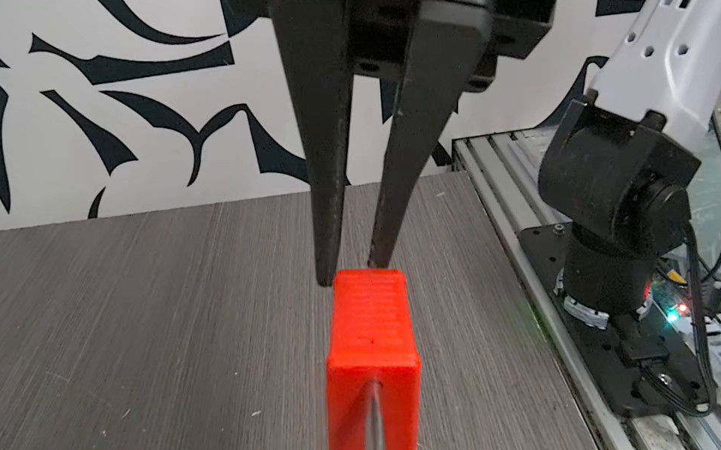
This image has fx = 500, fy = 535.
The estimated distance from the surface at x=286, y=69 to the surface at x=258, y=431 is 27 centimetres.
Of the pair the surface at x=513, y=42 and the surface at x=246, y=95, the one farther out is the surface at x=246, y=95.
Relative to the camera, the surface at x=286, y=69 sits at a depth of 13 centimetres.
